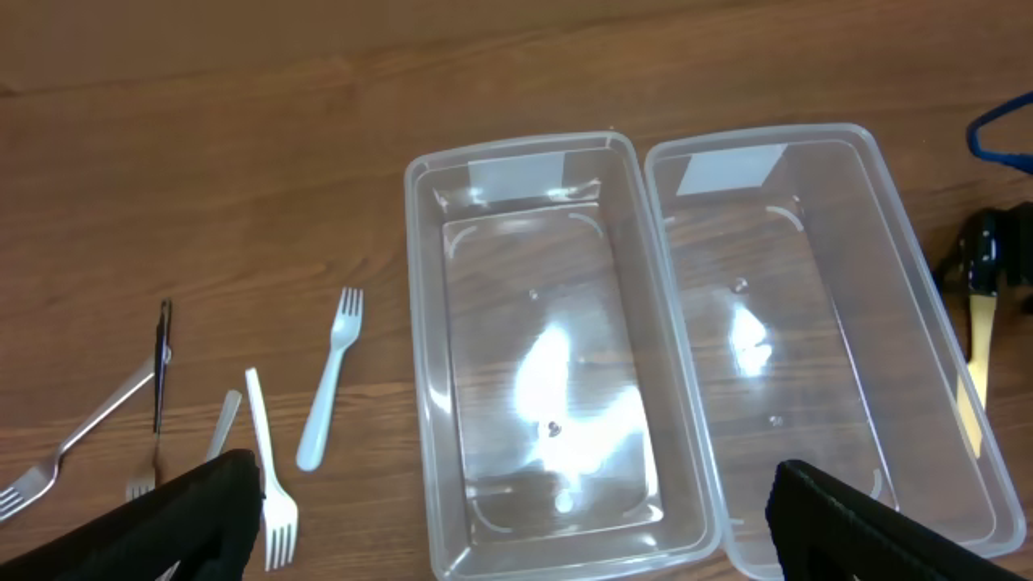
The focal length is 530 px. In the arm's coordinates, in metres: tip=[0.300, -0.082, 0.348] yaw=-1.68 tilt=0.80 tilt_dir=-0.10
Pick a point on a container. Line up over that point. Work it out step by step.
Container: at (683, 333)
Spot straight below the gripper: (522, 479)
Gap right in the picture ≈ 0.114 m
Gap up in the picture ≈ 0.098 m
Picture right, in the arm's axes = (cos(yaw), sin(yaw)) = (cos(-1.68), sin(-1.68)) = (-0.109, -0.994)
Picture up, in the arm's axes = (-sin(yaw), cos(yaw)) = (0.994, -0.109)
Move = gap right × picture right + gap up × picture up = 0.114 × (-0.109, -0.994) + 0.098 × (0.994, -0.109) = (0.085, -0.124) m
New position = tip + move = (0.300, -0.082) + (0.085, -0.124) = (0.385, -0.206) m
Distance to move = √(0.085² + (-0.124)²) = 0.150 m
Already lined up (within 0.02 m)? 0.150 ≥ 0.02, so no
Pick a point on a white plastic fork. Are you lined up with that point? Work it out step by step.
White plastic fork: at (346, 328)
Spot straight below the gripper: (522, 479)
Gap right in the picture ≈ -0.160 m
Gap up in the picture ≈ 0.128 m
Picture right, in the arm's axes = (cos(yaw), sin(yaw)) = (cos(-1.68), sin(-1.68)) = (-0.109, -0.994)
Picture up, in the arm's axes = (-sin(yaw), cos(yaw)) = (0.994, -0.109)
Move = gap right × picture right + gap up × picture up = -0.160 × (-0.109, -0.994) + 0.128 × (0.994, -0.109) = (0.145, 0.145) m
New position = tip + move = (0.300, -0.082) + (0.145, 0.145) = (0.445, 0.063) m
Distance to move = √(0.145² + 0.145²) = 0.205 m
Lined up (within 0.02 m)? 0.205 ≥ 0.02, so no
